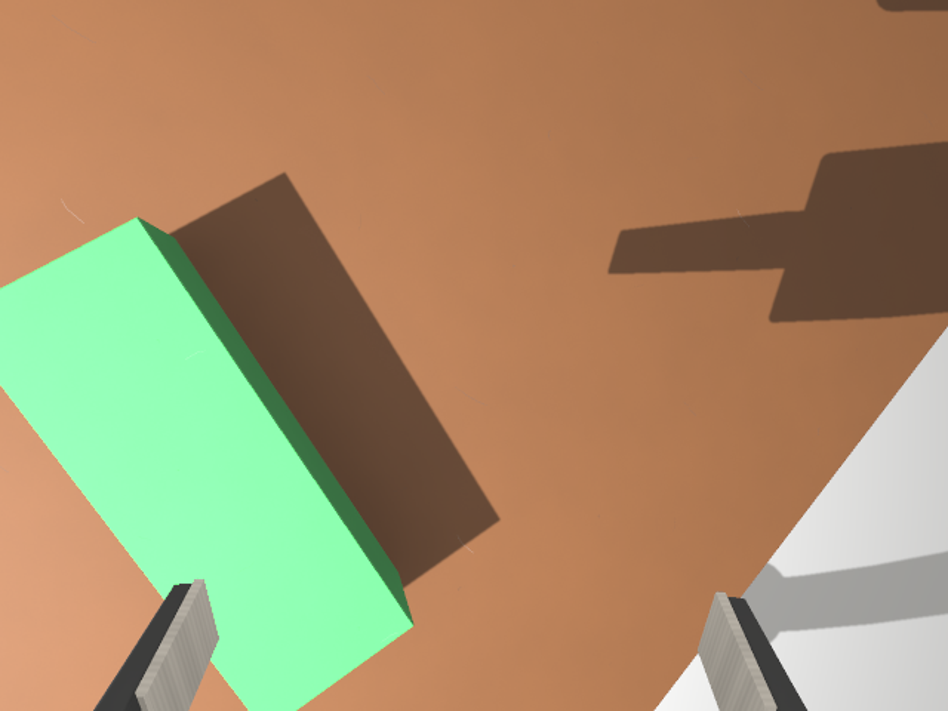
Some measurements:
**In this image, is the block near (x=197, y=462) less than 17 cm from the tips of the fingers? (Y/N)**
Y

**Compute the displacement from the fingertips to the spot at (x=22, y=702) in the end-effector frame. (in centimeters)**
15.9 cm to the left; 12.8 cm down; 6.4 cm forward

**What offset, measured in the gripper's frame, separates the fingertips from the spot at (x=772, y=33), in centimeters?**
13.8 cm to the right; 8.4 cm up; 24.7 cm forward

